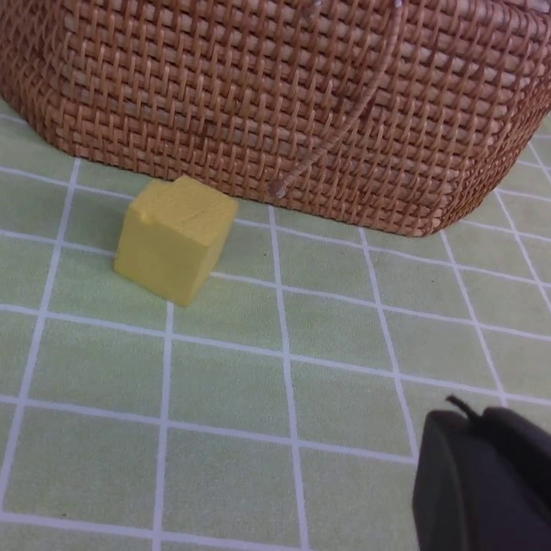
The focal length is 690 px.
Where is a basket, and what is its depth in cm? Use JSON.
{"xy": [291, 100], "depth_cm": 28.2}
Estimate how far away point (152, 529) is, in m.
0.208
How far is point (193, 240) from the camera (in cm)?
25.2
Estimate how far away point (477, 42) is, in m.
0.262
